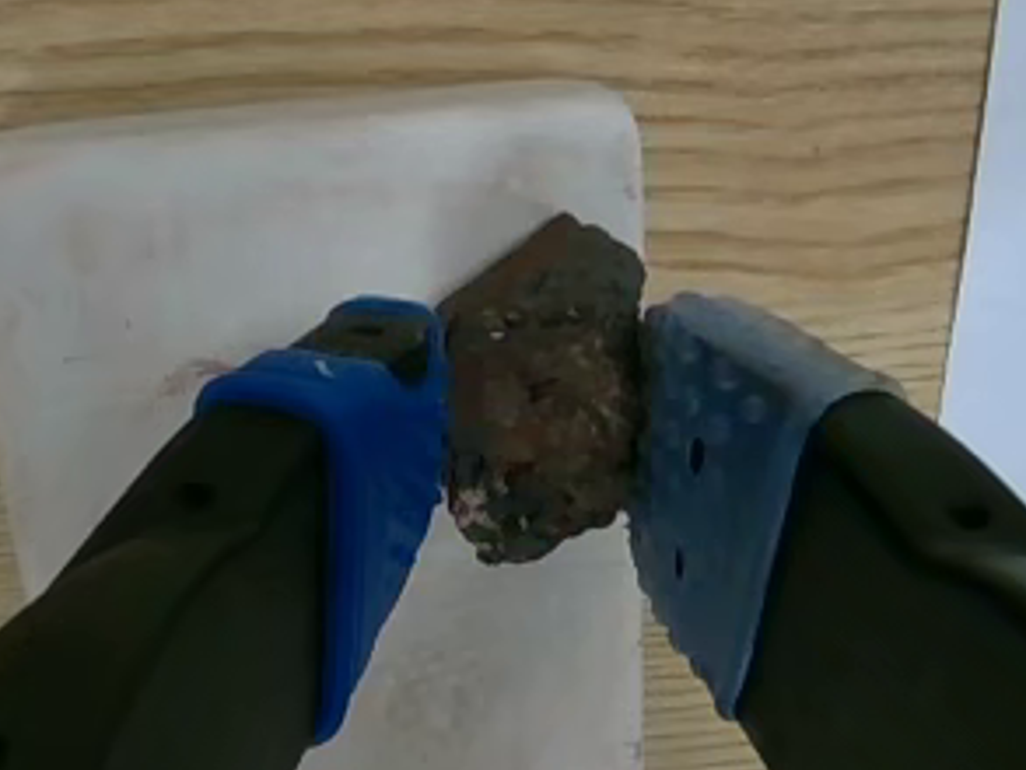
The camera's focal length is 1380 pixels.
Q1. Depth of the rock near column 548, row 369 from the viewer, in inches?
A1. 5.4 in

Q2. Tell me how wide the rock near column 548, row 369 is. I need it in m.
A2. 0.019 m

